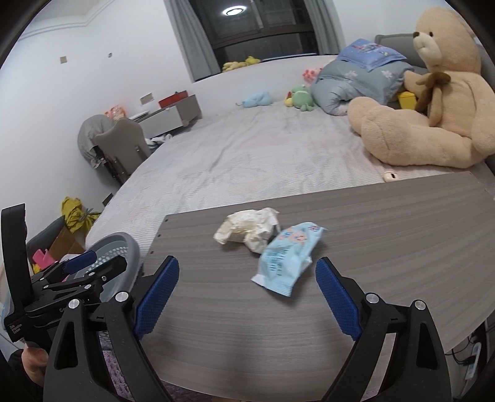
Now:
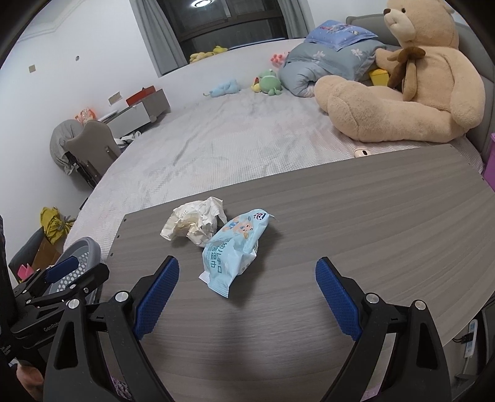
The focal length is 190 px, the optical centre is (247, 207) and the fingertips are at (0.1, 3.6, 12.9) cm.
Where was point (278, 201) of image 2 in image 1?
[323, 216]
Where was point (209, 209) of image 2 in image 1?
[267, 219]
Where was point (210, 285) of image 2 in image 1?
[267, 286]
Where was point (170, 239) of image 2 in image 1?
[223, 243]
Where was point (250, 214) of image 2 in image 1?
[303, 226]
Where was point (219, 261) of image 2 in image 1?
[280, 265]
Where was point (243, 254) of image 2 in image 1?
[303, 260]
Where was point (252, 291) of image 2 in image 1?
[303, 293]
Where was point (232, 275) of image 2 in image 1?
[294, 278]
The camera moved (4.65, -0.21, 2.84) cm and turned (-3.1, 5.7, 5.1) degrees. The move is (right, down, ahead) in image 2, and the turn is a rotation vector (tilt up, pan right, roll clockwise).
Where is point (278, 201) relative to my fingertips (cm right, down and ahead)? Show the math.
In image 1: (323, 216)
Lens distortion: too large to triangulate
Depth by eye ≈ 26.1 cm
Right of the camera = (x - centre x) · depth / focal length = (278 - 247) · 26.1 / 190 = 4.3 cm
Down from the camera = (y - centre y) · depth / focal length = (201 - 207) · 26.1 / 190 = -0.8 cm
Offset = (right, down, depth) - fingertips = (4.3, -0.8, 26.1) - (0.1, 3.6, 12.9) = (4.2, -4.4, 13.2) cm
Between the fingers? no
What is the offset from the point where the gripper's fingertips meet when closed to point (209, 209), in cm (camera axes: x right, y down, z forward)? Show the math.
In image 1: (267, 219)
Lens distortion: small
Without the rotation = (267, 219) rotated by (3.1, -5.7, -5.1) degrees = (249, 208)
Disparity in x = 249 - 209 = 40 px
Pixels from centre = 249 - 247 = 2 px
Depth = (focal length · move right - pixels from centre · move ahead) / disparity = (190 · 4.65 - 2 · 2.84) / 40 = (883.5 - 5.68) / 40 = 877.82 / 40 = 21.9 cm
Right of the camera = (x - centre x) · depth / focal length = (209 - 247) · 21.9 / 190 = -4.4 cm
Down from the camera = (y - centre y) · depth / focal length = (209 - 207) · 21.9 / 190 = 0.2 cm
Offset = (right, down, depth) - fingertips = (-4.4, 0.2, 21.9) - (0.1, 3.6, 12.9) = (-4.5, -3.4, 9.0) cm
Between the fingers? no
